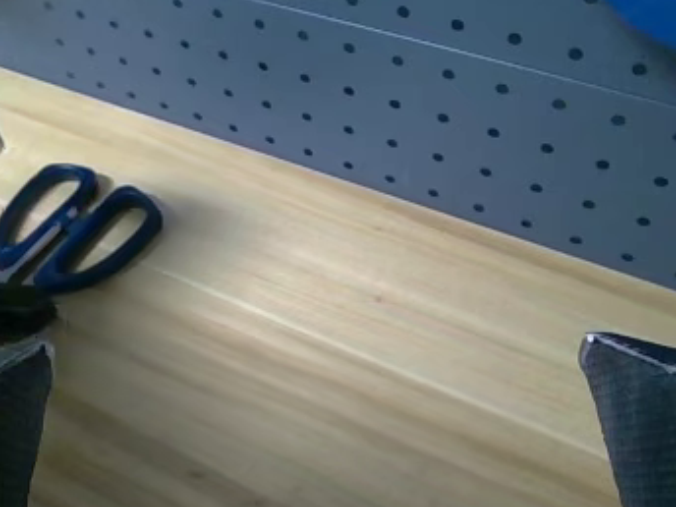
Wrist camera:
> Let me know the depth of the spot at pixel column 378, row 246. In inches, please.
16.1 inches
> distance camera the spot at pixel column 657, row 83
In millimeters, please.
323 millimeters
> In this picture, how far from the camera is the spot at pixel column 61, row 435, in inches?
13.5 inches
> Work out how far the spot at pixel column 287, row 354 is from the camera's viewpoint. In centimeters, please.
36.7 centimeters
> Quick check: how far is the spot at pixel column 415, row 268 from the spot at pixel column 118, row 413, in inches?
6.4 inches
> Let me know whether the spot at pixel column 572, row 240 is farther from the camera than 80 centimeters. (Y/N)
N
